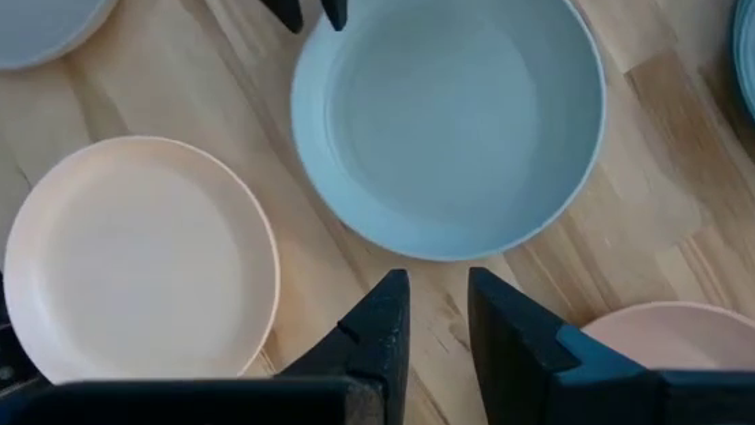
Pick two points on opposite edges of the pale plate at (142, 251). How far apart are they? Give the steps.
True size ≈ 18.5 cm
Edges: (6, 261), (277, 254)
Size in the image = √((277 - 6)² + (261 - 254)²) = 271 px
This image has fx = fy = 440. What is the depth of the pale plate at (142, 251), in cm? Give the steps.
Depth = focal length · true size / size in the image = 440 · 18.5 / 271 = 30.0 cm
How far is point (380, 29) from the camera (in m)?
0.305
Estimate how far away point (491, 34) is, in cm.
30.2
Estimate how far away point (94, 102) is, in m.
0.314
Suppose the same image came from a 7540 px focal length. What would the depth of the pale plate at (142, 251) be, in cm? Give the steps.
Depth = focal length · true size / size in the image = 7540 · 18.5 / 271 = 514.7 cm
